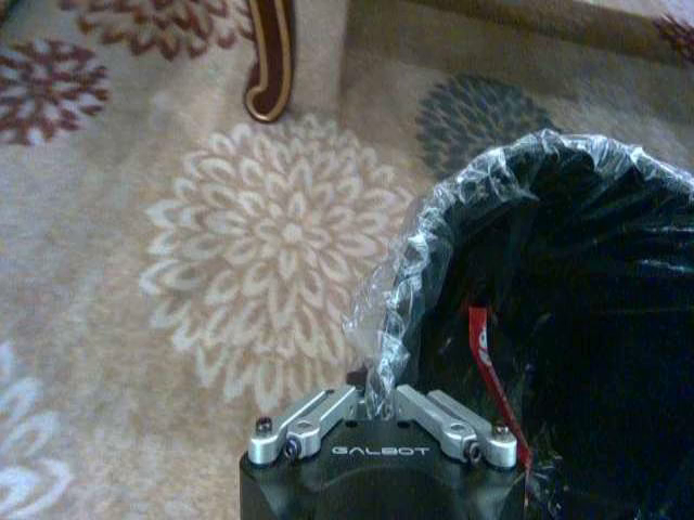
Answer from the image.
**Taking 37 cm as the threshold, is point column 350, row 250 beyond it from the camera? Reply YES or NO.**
YES

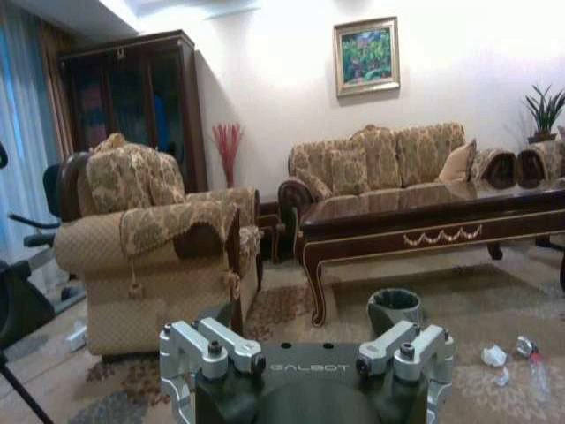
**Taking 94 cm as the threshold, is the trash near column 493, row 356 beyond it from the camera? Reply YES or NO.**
YES

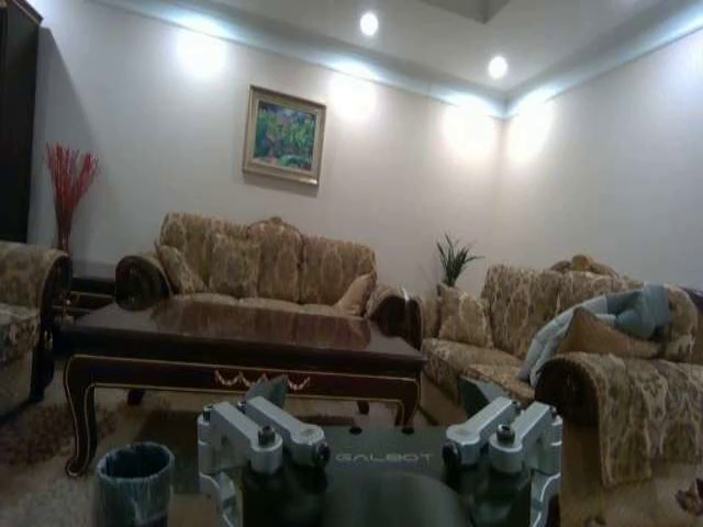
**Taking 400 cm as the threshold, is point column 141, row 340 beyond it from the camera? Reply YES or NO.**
NO

